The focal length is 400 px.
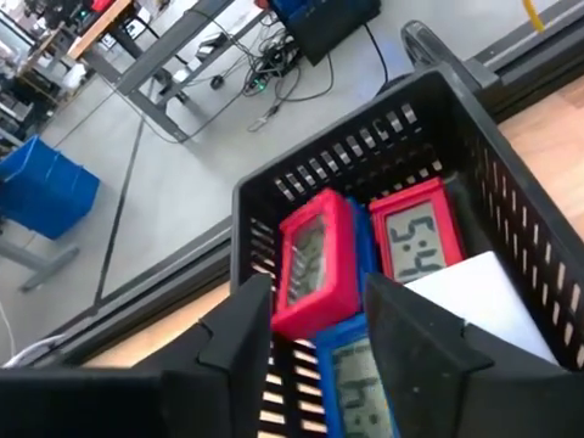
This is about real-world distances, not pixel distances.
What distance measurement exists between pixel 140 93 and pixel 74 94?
3796 millimetres

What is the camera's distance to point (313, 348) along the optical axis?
0.16 meters

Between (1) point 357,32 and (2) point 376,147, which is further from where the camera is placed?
(1) point 357,32

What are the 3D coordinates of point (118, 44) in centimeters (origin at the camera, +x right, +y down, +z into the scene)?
(-113.7, -114.3, 254.3)

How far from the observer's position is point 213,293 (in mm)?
267

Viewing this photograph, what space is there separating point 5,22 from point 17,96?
867 millimetres

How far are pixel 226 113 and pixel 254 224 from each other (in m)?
2.34

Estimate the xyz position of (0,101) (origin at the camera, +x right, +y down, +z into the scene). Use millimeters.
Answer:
(-3643, -1467, 4778)

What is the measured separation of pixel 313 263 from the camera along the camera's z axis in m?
0.17

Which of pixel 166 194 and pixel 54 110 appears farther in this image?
pixel 54 110

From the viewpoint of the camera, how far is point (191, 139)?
2.53 m

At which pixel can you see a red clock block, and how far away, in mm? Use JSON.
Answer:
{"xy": [313, 263], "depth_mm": 169}

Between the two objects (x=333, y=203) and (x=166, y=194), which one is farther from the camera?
(x=166, y=194)

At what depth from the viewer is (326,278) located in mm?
156

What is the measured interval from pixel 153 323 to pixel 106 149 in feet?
12.10

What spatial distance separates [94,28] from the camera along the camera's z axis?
2.02 meters

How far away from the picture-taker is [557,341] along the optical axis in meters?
0.13

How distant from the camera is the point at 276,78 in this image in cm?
227.7

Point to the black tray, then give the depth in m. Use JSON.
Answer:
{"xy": [497, 183], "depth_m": 0.145}
